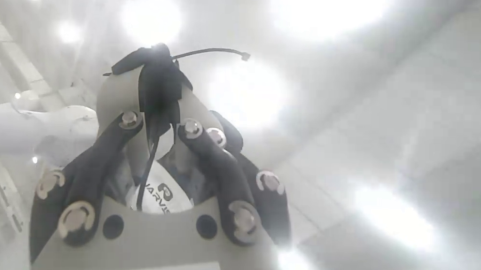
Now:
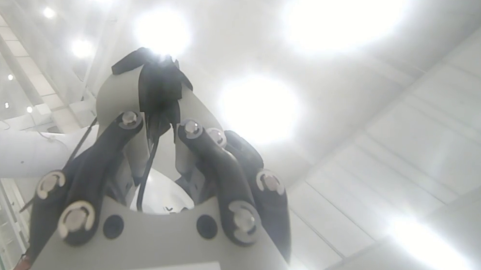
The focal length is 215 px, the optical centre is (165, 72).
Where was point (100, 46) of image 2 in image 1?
[89, 32]
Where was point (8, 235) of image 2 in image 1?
[1, 218]
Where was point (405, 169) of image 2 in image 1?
[380, 149]
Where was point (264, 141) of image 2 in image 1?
[250, 125]
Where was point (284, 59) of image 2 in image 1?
[273, 45]
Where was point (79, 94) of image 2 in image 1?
[68, 80]
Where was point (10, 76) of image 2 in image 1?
out of view
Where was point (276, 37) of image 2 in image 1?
[266, 23]
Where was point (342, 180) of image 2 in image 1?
[322, 160]
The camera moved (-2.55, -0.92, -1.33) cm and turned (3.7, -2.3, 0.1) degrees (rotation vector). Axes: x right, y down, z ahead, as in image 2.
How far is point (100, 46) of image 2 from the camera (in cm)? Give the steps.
In image 1: (89, 32)
Lens distortion: small
With the camera's turn undone = (89, 32) rotated by (-3.7, 2.3, -0.1) degrees = (99, 47)
Shift in x = 99 − 100 = -1 px, too small to triangulate
Depth by eye ≈ 535.1 cm
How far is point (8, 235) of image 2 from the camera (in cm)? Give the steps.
In image 1: (1, 218)
Lens distortion: small
With the camera's turn undone = (1, 218) rotated by (-3.7, 2.3, -0.1) degrees = (7, 235)
Shift in x = 7 − 8 = -1 px, too small to triangulate
Depth by eye ≈ 537.5 cm
